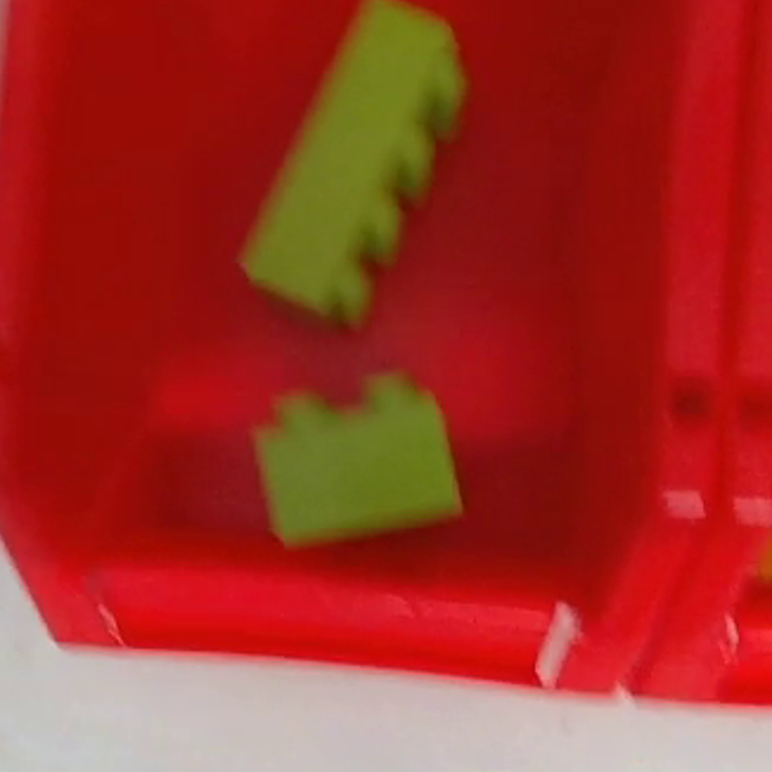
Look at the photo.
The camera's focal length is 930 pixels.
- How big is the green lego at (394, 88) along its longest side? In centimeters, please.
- Approximately 6.4 cm
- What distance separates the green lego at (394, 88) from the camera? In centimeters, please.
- Approximately 18.9 cm
